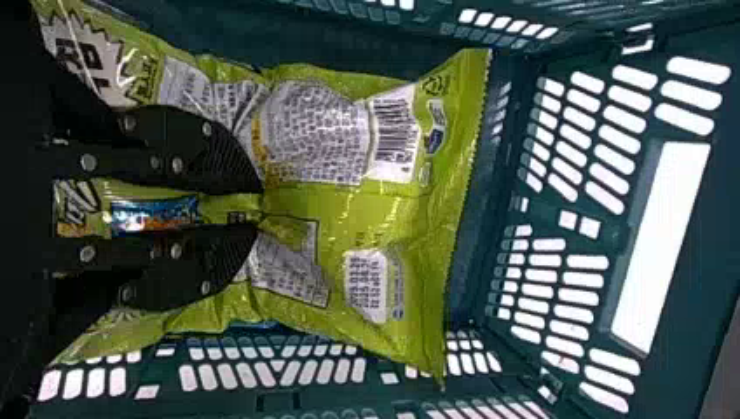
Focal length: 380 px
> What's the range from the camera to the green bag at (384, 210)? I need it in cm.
about 15.4 centimeters
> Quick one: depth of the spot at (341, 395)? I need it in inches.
about 7.4 inches
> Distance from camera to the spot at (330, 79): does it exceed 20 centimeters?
no
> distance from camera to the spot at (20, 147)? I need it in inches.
about 3.0 inches
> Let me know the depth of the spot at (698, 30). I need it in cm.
about 14.5 centimeters
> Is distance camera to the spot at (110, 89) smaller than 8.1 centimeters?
no
